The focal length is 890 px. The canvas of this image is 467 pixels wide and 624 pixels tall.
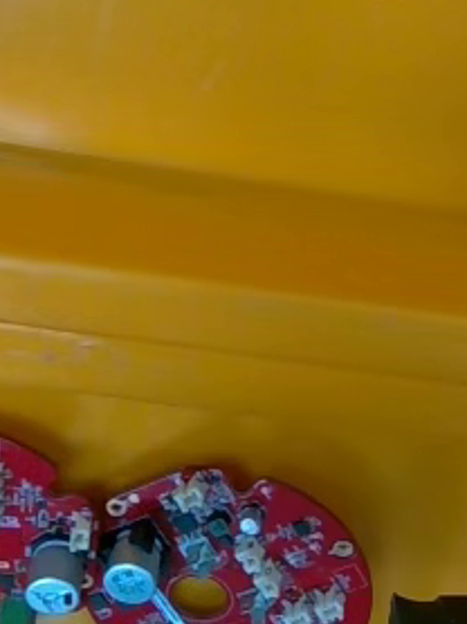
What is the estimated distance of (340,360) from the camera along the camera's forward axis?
0.19 m

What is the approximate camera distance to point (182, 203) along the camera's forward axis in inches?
8.59

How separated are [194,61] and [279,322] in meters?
0.08

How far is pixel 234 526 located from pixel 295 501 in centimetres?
1.9

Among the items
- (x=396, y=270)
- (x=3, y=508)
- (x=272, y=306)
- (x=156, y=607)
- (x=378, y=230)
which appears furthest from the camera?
(x=156, y=607)

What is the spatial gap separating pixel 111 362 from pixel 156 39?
9.0cm

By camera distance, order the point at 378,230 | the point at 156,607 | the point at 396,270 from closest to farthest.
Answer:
the point at 396,270 < the point at 378,230 < the point at 156,607

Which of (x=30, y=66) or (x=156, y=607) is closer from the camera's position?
(x=30, y=66)

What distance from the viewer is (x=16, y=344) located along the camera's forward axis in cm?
17.9

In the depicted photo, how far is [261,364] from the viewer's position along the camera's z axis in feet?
0.61

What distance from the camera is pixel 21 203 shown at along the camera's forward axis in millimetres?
200

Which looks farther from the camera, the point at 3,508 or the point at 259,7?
the point at 3,508

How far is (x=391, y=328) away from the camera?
0.18 m

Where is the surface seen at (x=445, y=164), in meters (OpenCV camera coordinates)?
(0.058, -0.040, 0.240)

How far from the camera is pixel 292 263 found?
0.637 feet

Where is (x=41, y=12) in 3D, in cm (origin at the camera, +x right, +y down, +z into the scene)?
(-4.9, -7.7, 21.7)

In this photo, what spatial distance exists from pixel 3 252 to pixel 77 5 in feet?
0.26

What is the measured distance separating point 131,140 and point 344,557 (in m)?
0.14

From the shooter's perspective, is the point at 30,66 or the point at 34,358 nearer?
the point at 34,358

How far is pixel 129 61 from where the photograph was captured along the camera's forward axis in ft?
0.73

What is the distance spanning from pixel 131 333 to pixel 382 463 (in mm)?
120

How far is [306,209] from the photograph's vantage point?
23.1cm

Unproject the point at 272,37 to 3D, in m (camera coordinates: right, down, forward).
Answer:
(0.010, -0.071, 0.223)
